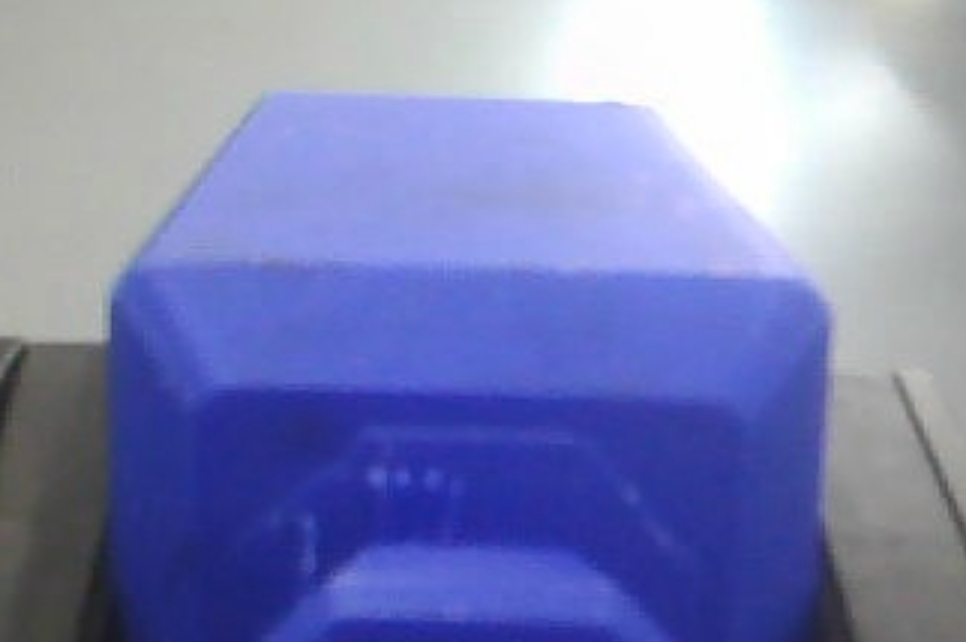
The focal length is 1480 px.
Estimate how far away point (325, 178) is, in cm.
10.0
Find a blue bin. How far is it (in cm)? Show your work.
Location: (469, 373)
Endpoints: (112, 502), (819, 525)
Size in pixels = sqrt((819 - 112)^2 + (525 - 502)^2) = 707 px
Actual size: about 4.1 cm
Distance = focal length * actual size / size in pixels = 1480 * 4.1 / 707 = 8.6 cm
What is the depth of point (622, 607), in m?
0.079
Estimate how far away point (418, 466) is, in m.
0.078
